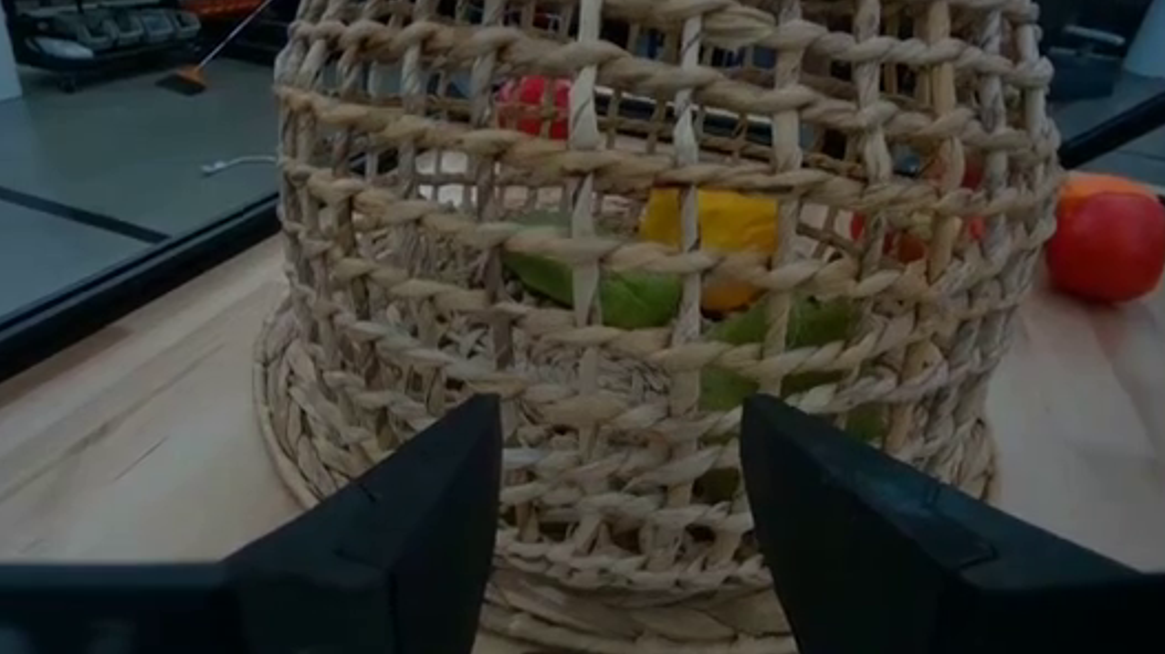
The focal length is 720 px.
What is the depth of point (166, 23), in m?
3.827
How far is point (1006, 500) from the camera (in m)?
0.325
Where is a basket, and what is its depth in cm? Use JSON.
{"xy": [706, 89], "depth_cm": 18.0}
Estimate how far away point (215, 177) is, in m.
2.751
